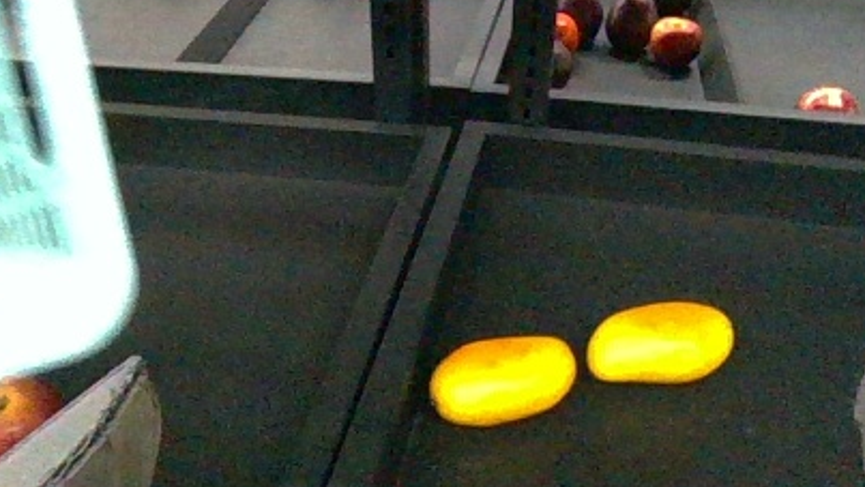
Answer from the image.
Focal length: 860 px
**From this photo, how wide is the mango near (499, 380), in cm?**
Approx. 6.5 cm.

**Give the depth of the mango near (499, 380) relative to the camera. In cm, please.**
Approx. 63.5 cm.

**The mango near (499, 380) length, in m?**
Approx. 0.116 m.

